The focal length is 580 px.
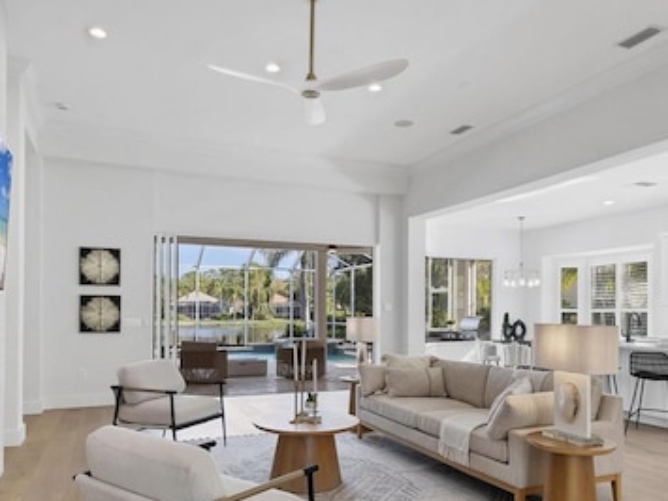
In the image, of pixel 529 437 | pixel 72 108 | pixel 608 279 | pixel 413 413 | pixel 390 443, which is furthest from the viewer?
pixel 608 279

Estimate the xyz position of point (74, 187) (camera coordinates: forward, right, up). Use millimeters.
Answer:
(6866, -3054, 721)

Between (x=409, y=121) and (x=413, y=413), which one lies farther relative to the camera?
(x=409, y=121)

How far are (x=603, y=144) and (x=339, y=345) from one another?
618 cm

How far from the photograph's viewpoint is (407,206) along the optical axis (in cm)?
861

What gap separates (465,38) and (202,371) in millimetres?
5619

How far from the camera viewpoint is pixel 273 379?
9.63 m

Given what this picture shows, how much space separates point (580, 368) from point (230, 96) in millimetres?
4145

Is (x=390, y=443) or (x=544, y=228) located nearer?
(x=390, y=443)

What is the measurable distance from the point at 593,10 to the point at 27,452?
5.39 m

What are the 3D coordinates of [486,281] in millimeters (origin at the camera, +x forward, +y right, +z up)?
(11571, 3050, -651)

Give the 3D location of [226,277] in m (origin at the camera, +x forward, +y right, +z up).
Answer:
(9.89, -1.84, -0.49)

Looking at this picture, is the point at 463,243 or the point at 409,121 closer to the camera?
the point at 409,121

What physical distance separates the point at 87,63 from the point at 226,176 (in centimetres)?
269

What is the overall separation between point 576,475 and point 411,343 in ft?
18.2

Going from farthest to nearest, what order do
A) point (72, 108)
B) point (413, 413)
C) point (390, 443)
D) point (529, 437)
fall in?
1. point (72, 108)
2. point (390, 443)
3. point (413, 413)
4. point (529, 437)

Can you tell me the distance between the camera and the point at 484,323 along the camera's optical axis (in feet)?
37.5

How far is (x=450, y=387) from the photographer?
4.80 m

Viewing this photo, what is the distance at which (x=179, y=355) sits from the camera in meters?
7.66

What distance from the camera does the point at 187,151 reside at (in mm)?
7240

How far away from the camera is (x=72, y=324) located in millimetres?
6752

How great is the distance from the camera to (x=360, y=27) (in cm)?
433

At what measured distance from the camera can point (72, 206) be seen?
6.85 metres
